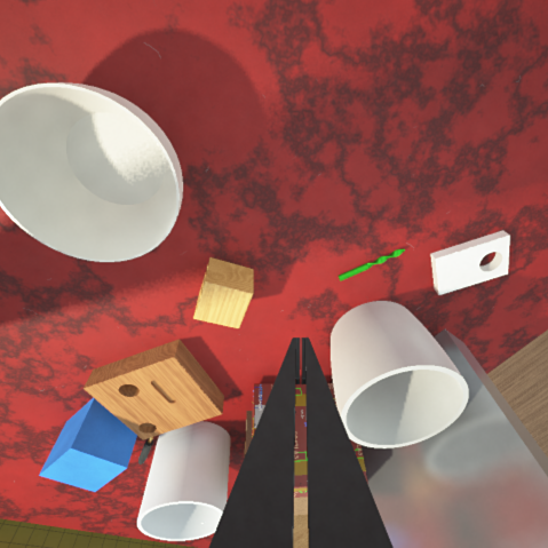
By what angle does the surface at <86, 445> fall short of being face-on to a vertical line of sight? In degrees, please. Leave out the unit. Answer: 89
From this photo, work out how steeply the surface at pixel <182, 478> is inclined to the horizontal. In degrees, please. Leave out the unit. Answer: 90
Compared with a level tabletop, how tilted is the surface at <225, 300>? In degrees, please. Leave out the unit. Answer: 0
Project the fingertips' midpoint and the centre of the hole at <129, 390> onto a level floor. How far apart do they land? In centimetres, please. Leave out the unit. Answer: 19
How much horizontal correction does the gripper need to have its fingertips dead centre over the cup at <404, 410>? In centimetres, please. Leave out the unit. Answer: 13
